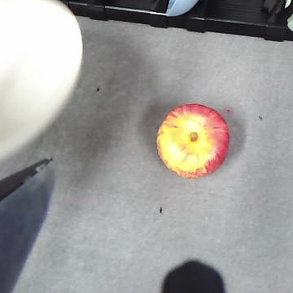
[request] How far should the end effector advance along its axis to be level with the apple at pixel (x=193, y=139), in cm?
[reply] 18.8 cm
